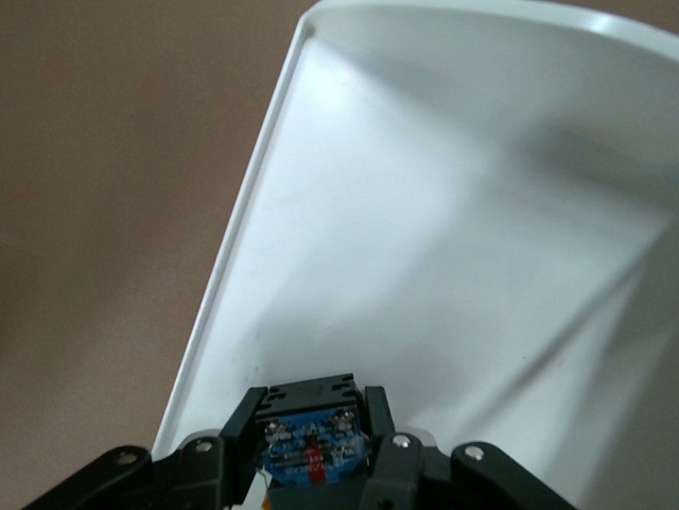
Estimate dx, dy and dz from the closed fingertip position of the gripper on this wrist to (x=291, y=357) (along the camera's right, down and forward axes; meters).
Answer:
(-0.014, -0.010, 0.039)

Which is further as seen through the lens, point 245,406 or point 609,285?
point 609,285

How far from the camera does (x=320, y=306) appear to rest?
206 millimetres

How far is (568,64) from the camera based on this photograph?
156mm

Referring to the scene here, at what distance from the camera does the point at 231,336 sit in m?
0.220

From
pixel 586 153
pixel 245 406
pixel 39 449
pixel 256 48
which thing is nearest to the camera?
pixel 245 406

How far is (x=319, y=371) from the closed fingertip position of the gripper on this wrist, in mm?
38

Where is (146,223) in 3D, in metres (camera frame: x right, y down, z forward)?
(-0.114, -0.019, 0.238)

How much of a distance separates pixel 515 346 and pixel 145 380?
0.214m

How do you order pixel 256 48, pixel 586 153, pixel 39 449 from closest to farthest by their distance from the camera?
pixel 586 153 → pixel 256 48 → pixel 39 449

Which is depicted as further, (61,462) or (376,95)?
(61,462)

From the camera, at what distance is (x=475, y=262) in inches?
8.12

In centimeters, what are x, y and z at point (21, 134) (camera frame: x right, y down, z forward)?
(-18.3, -7.0, 23.3)

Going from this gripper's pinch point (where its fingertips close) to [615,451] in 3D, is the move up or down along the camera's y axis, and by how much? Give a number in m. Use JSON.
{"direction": "down", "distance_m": 0.037}

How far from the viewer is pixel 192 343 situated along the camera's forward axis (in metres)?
0.233

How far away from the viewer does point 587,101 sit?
6.66 inches

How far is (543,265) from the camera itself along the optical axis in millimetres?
204

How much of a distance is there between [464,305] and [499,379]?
43 mm

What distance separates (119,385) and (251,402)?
0.150 m

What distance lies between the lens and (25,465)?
0.845ft

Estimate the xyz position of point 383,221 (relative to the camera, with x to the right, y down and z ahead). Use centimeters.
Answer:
(2.1, -1.8, 20.9)

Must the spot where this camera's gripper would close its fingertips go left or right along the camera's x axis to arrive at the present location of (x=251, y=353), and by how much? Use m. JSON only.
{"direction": "left", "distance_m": 0.035}

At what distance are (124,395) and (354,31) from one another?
24.6 centimetres

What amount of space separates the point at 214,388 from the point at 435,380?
119 mm

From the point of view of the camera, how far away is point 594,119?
0.575 feet

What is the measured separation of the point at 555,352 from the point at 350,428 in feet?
0.429
